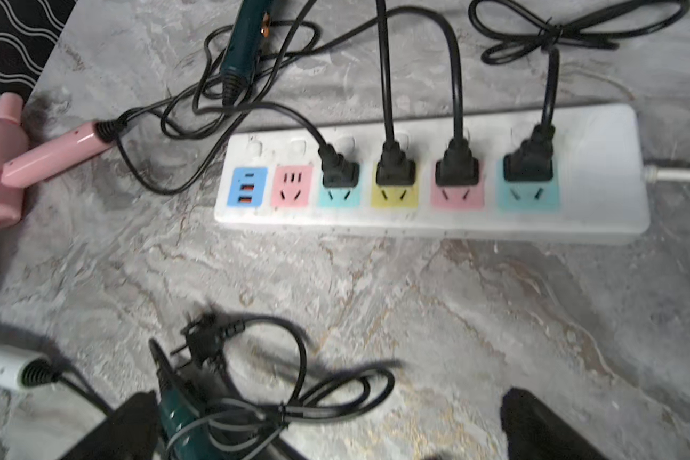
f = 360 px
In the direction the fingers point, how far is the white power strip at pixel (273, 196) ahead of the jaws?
Ignoring sideways offset, the white power strip at pixel (273, 196) is ahead of the fingertips along the gripper's pointing direction by 20.3 centimetres.
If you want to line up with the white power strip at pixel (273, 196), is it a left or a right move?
To grasp the white power strip at pixel (273, 196), the jaws have to slide left.
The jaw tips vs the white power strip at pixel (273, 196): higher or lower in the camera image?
The jaw tips are lower in the camera image.
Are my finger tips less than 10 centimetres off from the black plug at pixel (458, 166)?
no
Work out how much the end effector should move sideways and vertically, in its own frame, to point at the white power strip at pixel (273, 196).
The alignment correction needed for the white power strip at pixel (273, 196) in the end effector's frame is 5.6 centimetres to the left and 3.4 centimetres down.
